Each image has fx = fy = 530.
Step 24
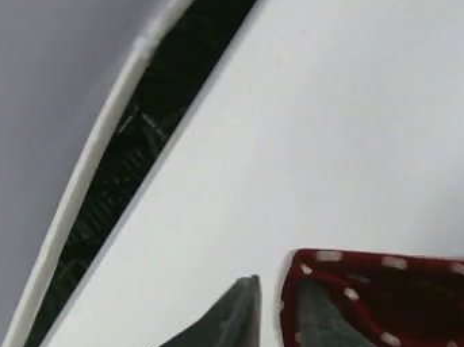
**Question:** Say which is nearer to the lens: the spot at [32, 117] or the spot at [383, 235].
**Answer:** the spot at [383, 235]

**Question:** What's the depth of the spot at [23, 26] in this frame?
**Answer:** 33.3 centimetres

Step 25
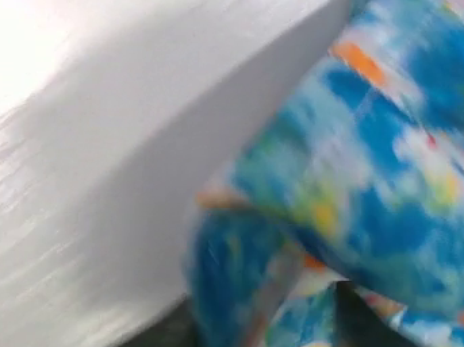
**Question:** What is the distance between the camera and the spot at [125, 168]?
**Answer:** 14.3 centimetres

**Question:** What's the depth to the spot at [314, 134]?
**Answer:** 13.1 centimetres

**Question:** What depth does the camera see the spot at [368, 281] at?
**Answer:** 13.1 centimetres

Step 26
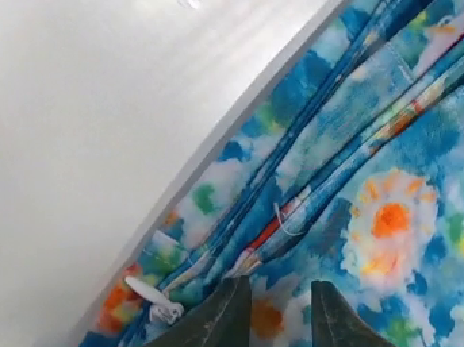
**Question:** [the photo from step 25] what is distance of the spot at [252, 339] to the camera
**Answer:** 14.0 centimetres

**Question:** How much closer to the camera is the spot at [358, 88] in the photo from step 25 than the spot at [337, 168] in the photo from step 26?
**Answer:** 2.0 centimetres

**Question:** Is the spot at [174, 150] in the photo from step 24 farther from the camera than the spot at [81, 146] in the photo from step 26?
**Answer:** yes

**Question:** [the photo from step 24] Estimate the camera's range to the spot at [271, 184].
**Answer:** 32.1 centimetres

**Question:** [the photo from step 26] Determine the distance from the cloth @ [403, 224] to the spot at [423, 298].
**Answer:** 2.6 centimetres

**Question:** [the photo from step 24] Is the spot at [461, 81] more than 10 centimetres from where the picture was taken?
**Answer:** yes

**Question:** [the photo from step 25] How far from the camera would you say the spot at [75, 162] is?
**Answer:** 14.1 centimetres

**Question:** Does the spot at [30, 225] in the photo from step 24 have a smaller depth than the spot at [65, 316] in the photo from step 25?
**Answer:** no

